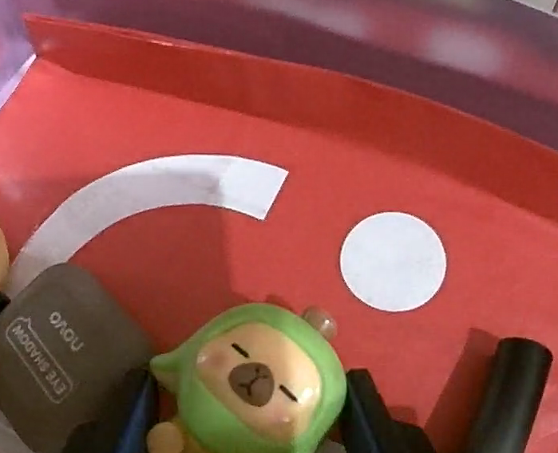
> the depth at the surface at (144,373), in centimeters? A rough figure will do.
About 11 centimeters from the camera.
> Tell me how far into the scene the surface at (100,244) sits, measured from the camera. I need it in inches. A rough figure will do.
Looks like 6 inches.
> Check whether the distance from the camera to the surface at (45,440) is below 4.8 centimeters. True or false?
false
